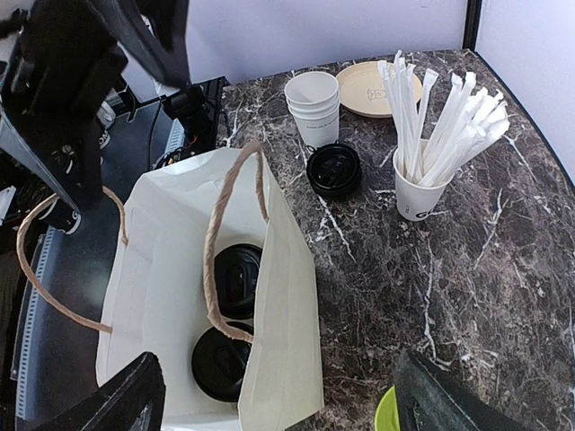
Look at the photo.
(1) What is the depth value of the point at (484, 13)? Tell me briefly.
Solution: Depth: 565 millimetres.
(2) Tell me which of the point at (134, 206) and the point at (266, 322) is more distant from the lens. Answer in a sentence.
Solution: It's the point at (134, 206).
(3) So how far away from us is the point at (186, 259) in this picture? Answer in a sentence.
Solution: The point at (186, 259) sits about 312 millimetres away.
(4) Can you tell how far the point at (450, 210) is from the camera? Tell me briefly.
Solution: Maybe 452 millimetres.
